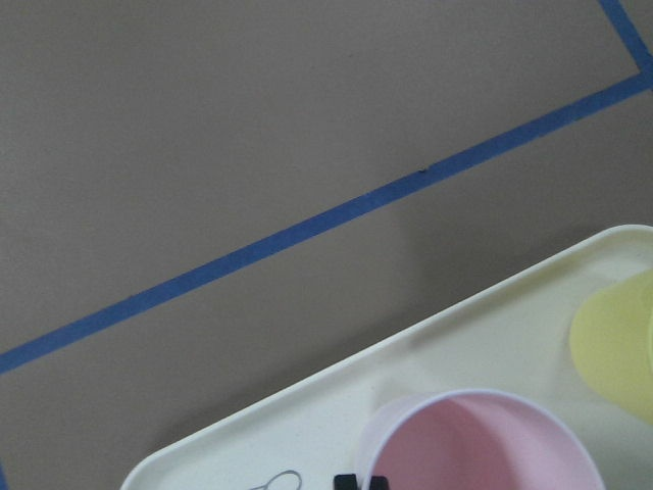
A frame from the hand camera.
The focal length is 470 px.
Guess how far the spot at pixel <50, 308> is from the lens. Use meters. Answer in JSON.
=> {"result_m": 0.250}
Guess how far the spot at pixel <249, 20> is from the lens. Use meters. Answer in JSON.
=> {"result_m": 0.269}
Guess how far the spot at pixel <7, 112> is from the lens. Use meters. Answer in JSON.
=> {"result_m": 0.269}
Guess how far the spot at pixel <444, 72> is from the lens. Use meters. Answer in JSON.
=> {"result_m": 0.259}
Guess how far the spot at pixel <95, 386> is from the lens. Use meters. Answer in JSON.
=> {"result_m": 0.242}
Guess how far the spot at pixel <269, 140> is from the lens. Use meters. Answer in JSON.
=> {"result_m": 0.258}
